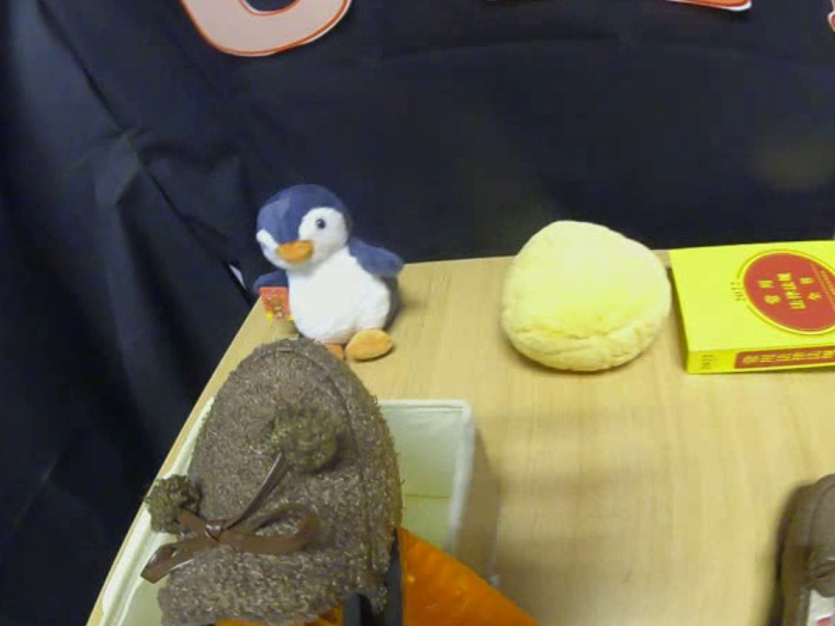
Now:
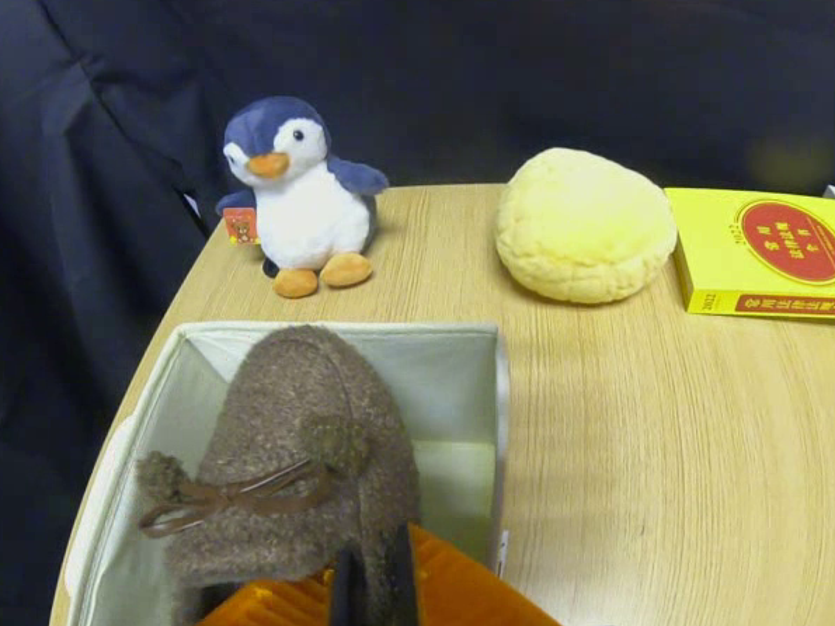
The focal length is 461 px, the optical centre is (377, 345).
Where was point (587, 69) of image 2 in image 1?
[590, 135]
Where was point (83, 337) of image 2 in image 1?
[135, 394]
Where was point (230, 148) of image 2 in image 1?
[262, 234]
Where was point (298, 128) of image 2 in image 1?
[320, 216]
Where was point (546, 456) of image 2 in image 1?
[539, 512]
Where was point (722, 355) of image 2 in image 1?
[720, 412]
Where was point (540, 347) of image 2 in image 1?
[541, 414]
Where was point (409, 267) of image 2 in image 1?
[427, 340]
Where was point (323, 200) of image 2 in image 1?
[347, 281]
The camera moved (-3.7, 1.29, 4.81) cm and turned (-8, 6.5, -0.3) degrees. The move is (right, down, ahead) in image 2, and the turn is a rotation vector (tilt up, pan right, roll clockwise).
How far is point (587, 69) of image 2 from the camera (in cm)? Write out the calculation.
Match in image 1: (590, 135)
Lens distortion: too large to triangulate
Depth by eye ≈ 43.6 cm
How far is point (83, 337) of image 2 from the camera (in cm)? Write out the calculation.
Match in image 1: (135, 394)
Lens distortion: too large to triangulate
Depth by eye ≈ 80.8 cm
